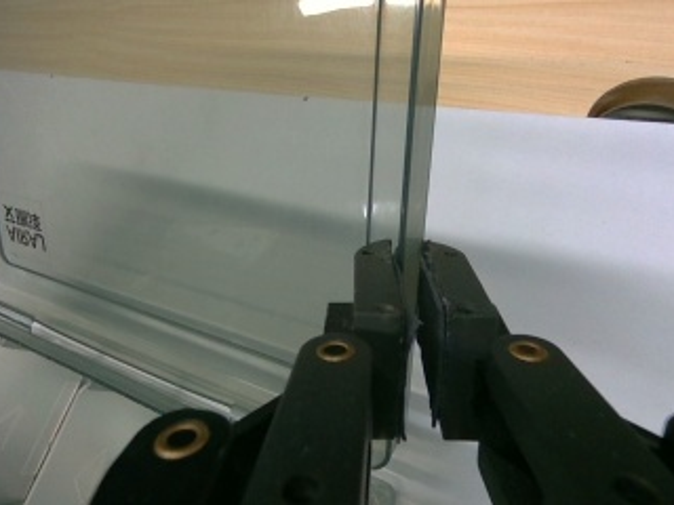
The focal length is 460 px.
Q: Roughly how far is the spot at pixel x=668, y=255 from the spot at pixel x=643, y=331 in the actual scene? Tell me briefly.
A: roughly 2.6 cm
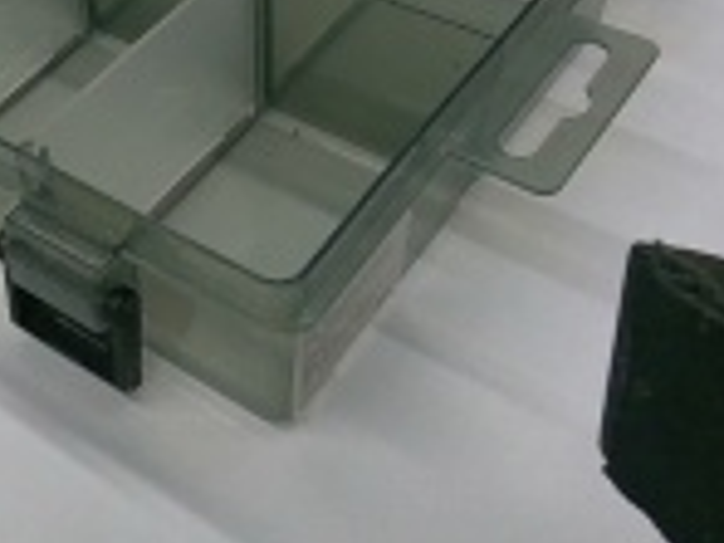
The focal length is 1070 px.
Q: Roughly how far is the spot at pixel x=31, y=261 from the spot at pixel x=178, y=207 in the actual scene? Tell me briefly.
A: roughly 4.7 cm
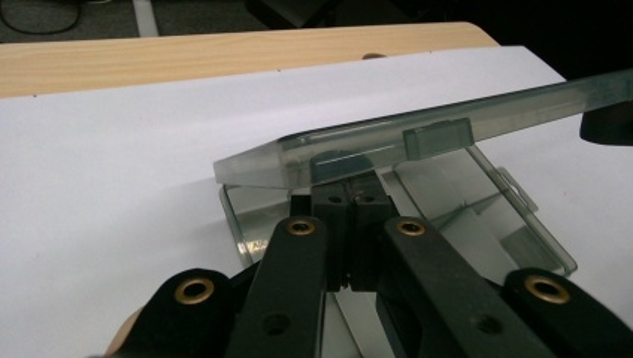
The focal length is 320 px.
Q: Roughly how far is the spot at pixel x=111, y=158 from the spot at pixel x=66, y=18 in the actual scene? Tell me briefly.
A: roughly 144.5 cm
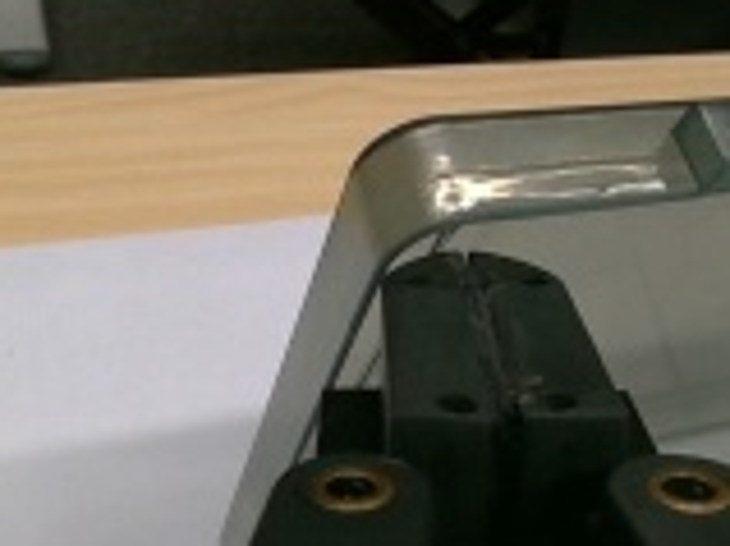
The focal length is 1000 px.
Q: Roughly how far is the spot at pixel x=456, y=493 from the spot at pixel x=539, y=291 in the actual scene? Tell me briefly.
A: roughly 2.7 cm
